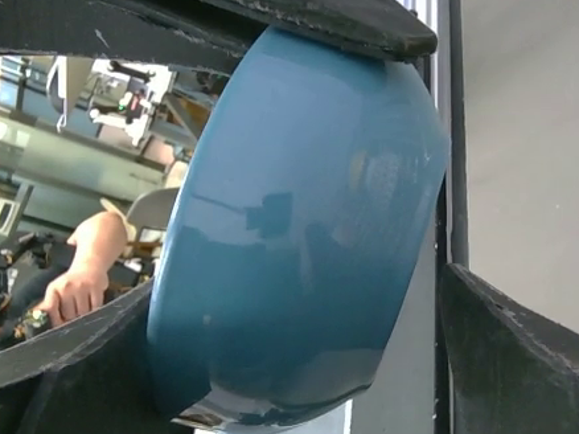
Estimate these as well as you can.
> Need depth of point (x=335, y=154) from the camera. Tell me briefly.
Around 3.8 inches.
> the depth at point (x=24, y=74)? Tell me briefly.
About 207.8 inches.
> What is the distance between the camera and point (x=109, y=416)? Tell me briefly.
Somewhere near 3.7 inches.
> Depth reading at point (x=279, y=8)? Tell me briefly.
3.9 inches, roughly.
